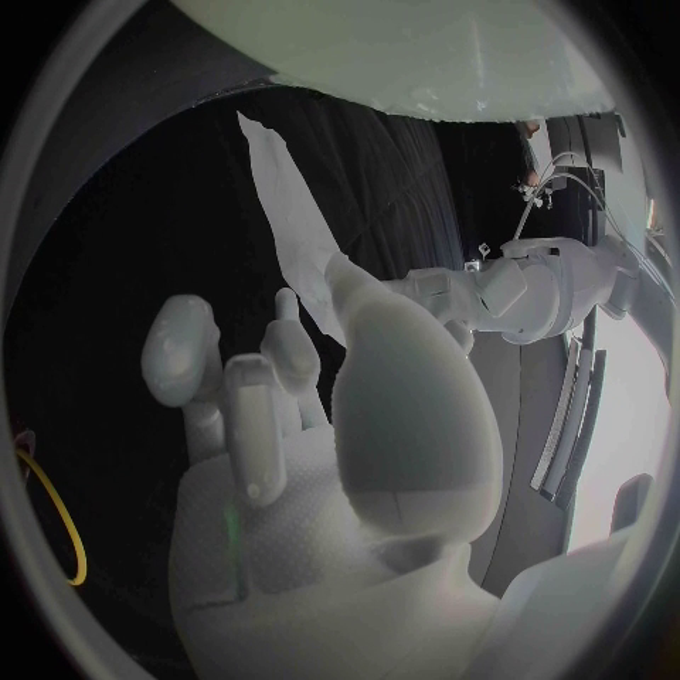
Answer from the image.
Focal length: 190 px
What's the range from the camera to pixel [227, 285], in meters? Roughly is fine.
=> 0.42 m
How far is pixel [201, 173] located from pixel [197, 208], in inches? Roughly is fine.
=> 3 in
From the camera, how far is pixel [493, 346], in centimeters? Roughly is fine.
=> 158 cm
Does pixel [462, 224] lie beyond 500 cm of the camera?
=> no
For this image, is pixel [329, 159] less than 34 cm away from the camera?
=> no
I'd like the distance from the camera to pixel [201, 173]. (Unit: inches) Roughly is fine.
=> 13 in
